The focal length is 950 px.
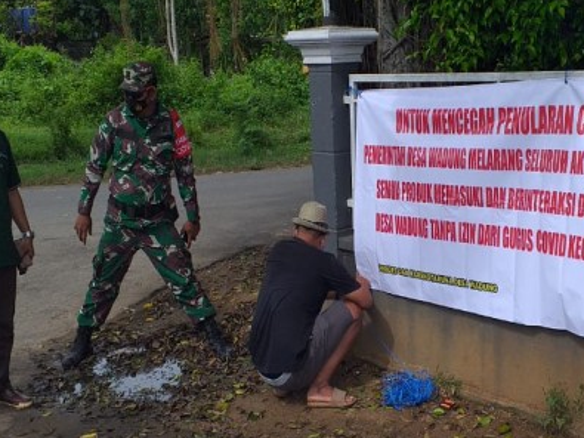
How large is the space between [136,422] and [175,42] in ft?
81.8

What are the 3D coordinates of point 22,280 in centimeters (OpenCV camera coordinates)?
(-243, 56, 877)

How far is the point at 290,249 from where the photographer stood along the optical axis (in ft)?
18.2

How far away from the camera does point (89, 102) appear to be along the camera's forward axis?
19905 mm

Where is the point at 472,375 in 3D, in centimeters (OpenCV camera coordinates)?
(107, 92, 553)

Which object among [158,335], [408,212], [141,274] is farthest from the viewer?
[141,274]

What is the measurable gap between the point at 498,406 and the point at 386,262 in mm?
1165

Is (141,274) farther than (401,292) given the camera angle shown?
Yes

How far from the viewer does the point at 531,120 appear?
16.2 ft

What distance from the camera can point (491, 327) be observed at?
5377 millimetres

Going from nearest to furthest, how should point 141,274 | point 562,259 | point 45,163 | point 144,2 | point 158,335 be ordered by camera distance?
point 562,259 → point 158,335 → point 141,274 → point 45,163 → point 144,2

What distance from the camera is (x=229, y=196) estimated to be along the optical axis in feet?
41.4

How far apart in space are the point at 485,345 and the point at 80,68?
72.6 ft

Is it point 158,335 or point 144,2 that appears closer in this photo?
point 158,335

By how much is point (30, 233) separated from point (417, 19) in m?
2.82

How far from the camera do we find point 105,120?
21.2 feet

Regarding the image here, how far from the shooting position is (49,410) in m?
5.94

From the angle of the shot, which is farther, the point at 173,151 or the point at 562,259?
the point at 173,151

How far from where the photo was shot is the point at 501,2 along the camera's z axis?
19.5 feet

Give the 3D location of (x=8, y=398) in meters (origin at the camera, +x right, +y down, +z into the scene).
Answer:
(-1.75, 1.12, 5.98)

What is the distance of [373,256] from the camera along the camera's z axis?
19.9 ft

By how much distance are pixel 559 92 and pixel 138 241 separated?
3.03 meters

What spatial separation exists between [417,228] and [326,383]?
1090 mm
